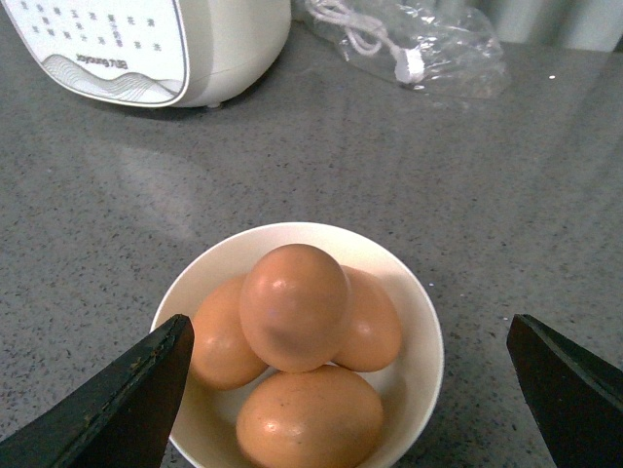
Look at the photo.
Tool tip up/down in camera frame to the egg at (316,418) = down
the white bowl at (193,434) L/R of the gripper = left
depth reading for the egg at (316,418) (millimeters) = 135
